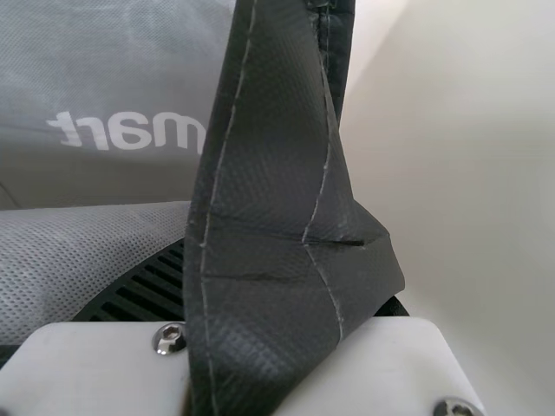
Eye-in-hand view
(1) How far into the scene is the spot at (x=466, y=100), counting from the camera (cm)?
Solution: 36.4
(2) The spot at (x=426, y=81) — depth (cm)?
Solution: 40.3
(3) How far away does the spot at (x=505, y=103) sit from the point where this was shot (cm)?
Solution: 33.3
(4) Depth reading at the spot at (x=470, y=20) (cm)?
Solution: 36.2
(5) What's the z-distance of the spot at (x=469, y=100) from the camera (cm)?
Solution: 36.1
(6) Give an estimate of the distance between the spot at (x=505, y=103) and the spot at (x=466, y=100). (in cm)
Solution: 3.9
